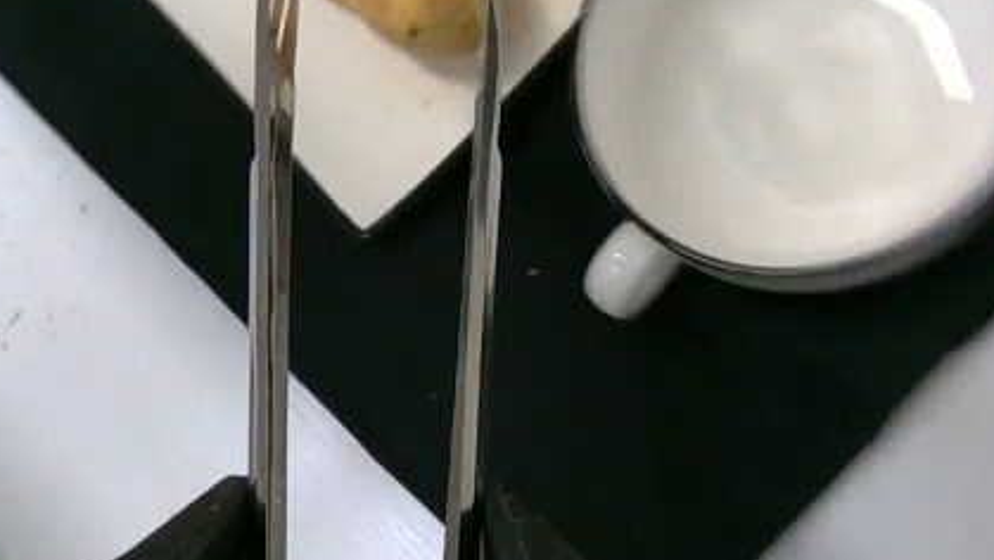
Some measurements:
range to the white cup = 23.3 centimetres
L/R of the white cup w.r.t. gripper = right
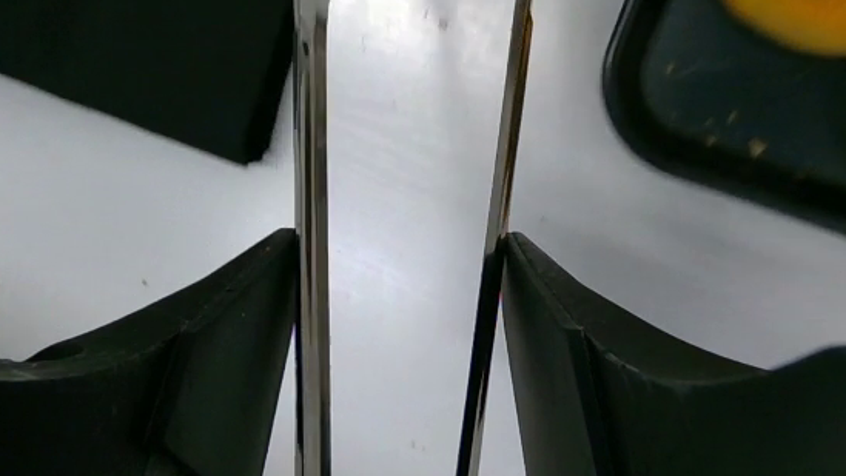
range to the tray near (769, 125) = 23.3 centimetres
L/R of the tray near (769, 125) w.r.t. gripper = right
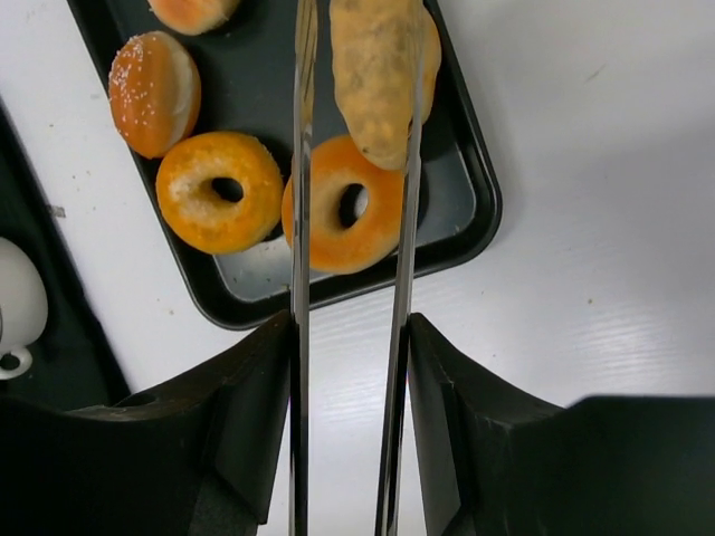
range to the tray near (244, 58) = 31.0 centimetres
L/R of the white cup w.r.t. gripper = left
